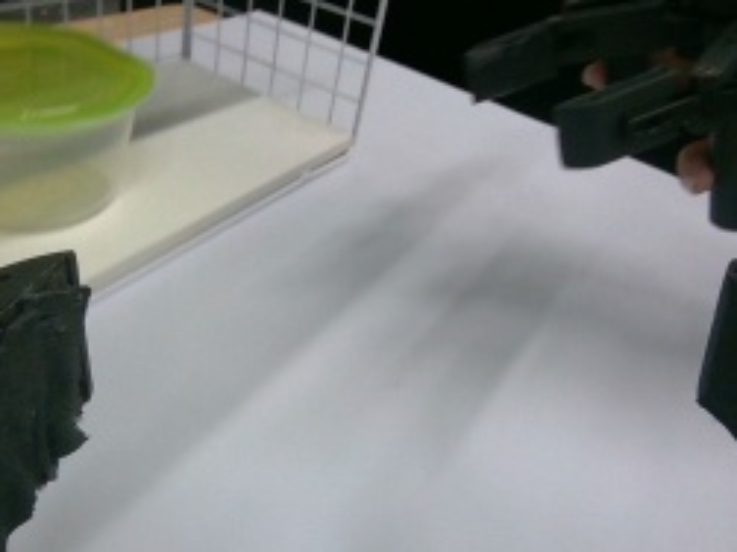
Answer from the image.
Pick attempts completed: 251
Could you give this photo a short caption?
Tabletop view between dark gripper fingers

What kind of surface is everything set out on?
It looks like a smooth white tabletop or a table covered in white.

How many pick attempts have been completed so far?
So far, 251 pick attempts have been completed.

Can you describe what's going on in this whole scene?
Dark gripper parts reach in from the left and right edges over a mostly empty white surface, casting soft shadows. At the upper left, a clear plastic tub with a green lid sits on a flat off-white base beside a wire grid. The background beyond the table is mostly dark.

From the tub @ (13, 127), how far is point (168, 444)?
The distance of the tub @ (13, 127) from point (168, 444) is about 5.0 inches.

